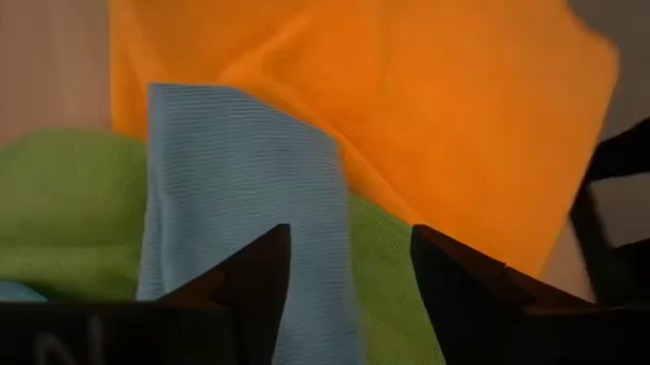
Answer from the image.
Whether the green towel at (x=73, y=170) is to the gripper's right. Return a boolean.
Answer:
False
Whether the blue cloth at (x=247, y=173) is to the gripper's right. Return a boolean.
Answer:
False
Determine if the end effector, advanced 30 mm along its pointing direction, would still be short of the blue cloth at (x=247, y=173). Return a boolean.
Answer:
True
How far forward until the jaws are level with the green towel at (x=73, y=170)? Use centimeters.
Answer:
6.3
